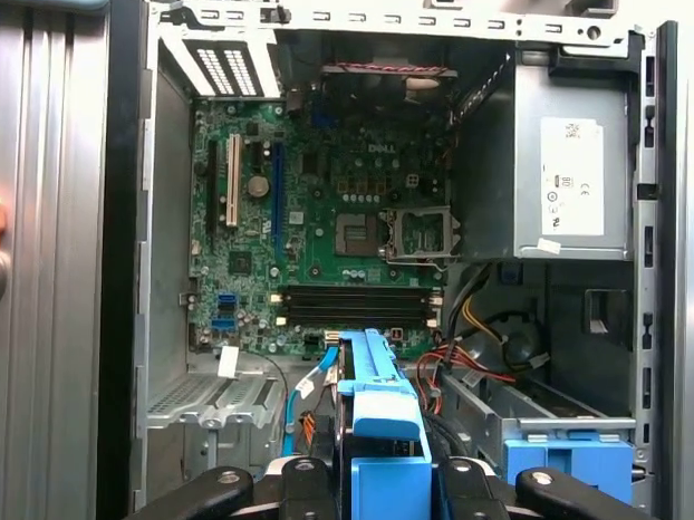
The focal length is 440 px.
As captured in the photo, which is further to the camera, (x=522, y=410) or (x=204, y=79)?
(x=204, y=79)

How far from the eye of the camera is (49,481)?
0.43m

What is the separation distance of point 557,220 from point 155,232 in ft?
0.96

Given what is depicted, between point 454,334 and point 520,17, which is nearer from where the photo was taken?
point 520,17

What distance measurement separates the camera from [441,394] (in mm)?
405

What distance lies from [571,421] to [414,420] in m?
0.21

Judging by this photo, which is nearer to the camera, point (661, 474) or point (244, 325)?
point (661, 474)

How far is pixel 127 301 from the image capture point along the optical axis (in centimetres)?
26.4

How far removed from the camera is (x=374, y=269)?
0.43m

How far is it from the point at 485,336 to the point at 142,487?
32.4 centimetres

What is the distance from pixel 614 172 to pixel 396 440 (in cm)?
26.1

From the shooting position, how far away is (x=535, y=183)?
11.50 inches

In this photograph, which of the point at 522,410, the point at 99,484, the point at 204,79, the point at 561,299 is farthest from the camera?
the point at 561,299

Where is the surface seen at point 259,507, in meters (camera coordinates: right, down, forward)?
(-0.020, 0.057, 0.100)

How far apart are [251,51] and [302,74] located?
0.155 ft

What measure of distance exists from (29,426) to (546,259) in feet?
1.63

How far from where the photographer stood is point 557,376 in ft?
1.35

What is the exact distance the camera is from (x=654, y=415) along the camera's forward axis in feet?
0.92

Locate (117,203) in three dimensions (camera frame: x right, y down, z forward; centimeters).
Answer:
(-13.8, -3.4, 26.4)

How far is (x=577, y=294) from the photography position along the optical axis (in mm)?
382

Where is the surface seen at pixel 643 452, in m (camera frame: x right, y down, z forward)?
(0.192, 0.125, 0.281)

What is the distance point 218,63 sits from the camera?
0.35 metres

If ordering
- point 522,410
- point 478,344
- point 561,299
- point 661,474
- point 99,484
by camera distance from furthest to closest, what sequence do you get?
1. point 478,344
2. point 561,299
3. point 522,410
4. point 661,474
5. point 99,484
